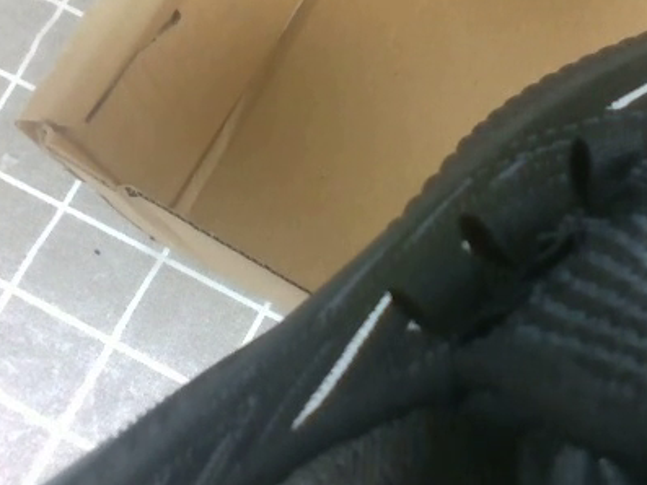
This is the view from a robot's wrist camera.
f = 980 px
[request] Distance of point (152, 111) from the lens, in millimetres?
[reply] 335 millimetres.
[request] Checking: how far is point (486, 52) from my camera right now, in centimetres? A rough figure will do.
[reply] 40 centimetres.
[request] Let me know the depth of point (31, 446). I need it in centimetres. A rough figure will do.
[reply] 39 centimetres.
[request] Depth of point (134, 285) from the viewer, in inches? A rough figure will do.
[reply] 16 inches.
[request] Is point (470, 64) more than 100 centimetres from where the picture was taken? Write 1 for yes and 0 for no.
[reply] 0
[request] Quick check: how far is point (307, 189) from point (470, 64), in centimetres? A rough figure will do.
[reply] 9 centimetres.
